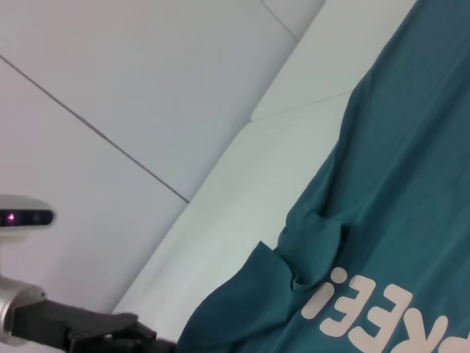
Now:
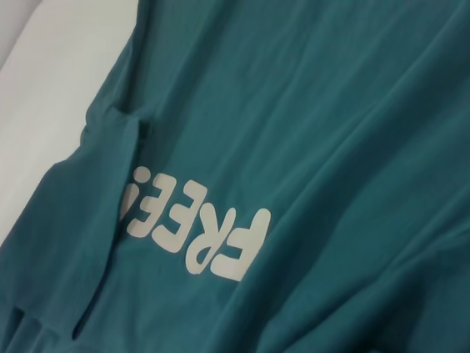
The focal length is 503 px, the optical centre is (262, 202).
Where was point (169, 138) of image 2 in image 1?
[368, 243]
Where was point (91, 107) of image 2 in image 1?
[291, 211]
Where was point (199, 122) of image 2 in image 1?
[402, 228]
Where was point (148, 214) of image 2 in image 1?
[344, 314]
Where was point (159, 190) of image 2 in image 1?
[356, 292]
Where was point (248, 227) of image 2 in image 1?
[465, 337]
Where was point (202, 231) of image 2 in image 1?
[407, 337]
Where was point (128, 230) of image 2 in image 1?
[321, 329]
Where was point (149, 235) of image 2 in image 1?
[345, 336]
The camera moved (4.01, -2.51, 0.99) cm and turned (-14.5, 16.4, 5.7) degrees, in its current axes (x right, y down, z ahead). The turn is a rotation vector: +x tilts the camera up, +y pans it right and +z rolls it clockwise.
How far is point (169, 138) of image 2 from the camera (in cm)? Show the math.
In image 1: (368, 243)
Lens distortion: small
With the camera's turn undone = (368, 243) rotated by (14.5, -16.4, -5.7) degrees = (219, 111)
Disparity in x = 219 − 169 = 50 px
Pixels from centre = 219 − 262 = -43 px
Depth = (focal length × move right − pixels from centre × move ahead) / disparity = (503 × 4.01 − (-43) × 0.99) / 50 = (2017.03 − (-42.57)) / 50 = 2059.6 / 50 = 41.2 cm
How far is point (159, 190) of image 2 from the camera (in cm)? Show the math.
In image 1: (356, 292)
Lens distortion: small
With the camera's turn undone = (356, 292) rotated by (14.5, -16.4, -5.7) degrees = (212, 160)
Disparity in x = 212 − 159 = 53 px
Pixels from centre = 212 − 262 = -50 px
Depth = (focal length × move right − pixels from centre × move ahead) / disparity = (503 × 4.01 − (-50) × 0.99) / 53 = (2017.03 − (-49.5)) / 53 = 2066.53 / 53 = 39.0 cm
